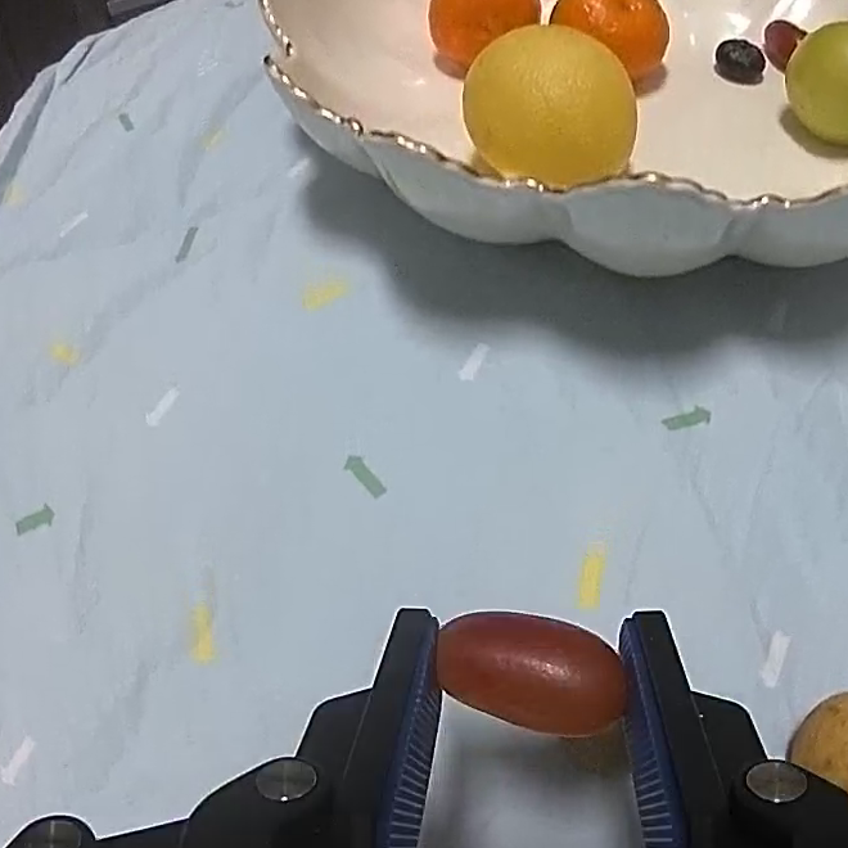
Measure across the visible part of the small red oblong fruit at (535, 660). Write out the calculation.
True span ~ 1.7 cm
Opposite edges: (517, 726), (547, 617)
Span in the image = sqrt((547 - 517)**2 + (726 - 617)**2) = 113 px
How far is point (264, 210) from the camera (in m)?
0.26
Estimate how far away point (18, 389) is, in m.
0.22
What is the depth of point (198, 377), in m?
0.22
